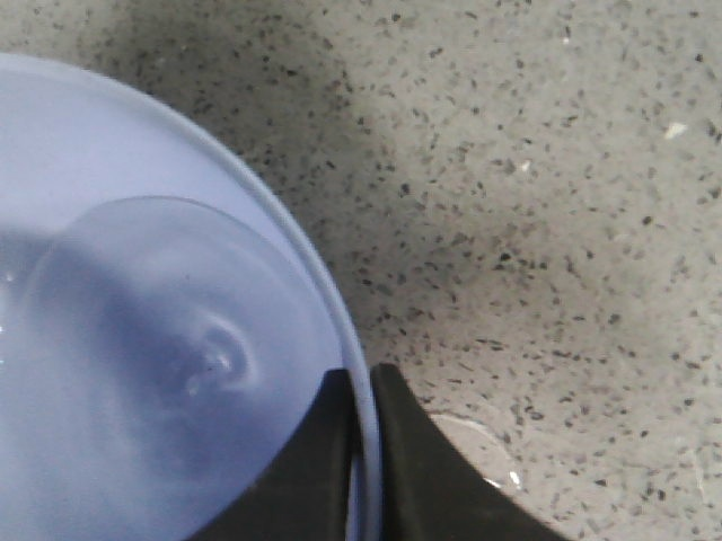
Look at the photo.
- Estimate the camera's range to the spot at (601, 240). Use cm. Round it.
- approx. 13 centimetres
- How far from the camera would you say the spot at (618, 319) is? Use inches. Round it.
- approx. 5 inches
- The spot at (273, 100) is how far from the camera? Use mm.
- approx. 163 millimetres
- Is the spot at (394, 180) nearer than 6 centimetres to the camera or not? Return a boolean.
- false
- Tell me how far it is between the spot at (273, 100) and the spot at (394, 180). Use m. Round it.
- approx. 0.04 metres
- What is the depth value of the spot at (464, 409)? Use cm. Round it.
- approx. 15 centimetres
